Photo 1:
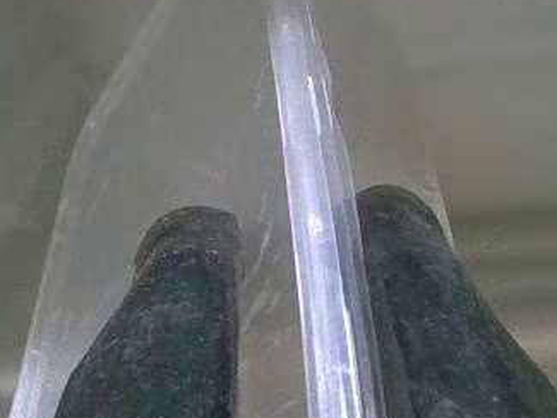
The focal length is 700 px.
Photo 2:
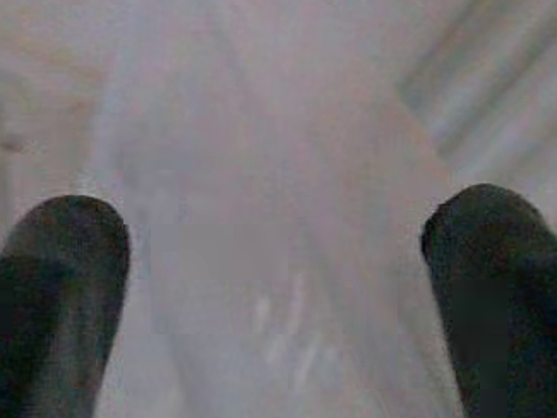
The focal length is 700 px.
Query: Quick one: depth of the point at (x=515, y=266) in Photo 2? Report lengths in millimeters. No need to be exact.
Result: 79
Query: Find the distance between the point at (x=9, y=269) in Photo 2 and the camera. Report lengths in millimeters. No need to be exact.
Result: 73
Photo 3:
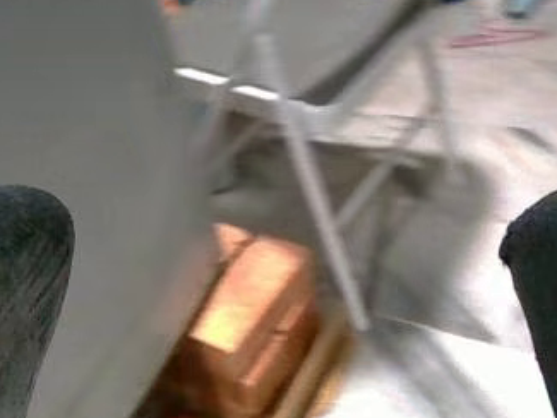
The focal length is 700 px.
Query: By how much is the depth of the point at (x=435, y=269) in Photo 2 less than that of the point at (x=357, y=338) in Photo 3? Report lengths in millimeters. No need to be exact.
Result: 980
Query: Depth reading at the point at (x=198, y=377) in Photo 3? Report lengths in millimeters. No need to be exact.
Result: 925
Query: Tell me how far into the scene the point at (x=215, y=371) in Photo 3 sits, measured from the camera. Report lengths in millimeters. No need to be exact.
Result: 891
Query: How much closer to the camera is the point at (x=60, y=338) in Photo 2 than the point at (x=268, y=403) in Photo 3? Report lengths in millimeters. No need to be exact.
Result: 880
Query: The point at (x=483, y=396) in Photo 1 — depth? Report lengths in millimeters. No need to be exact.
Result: 61
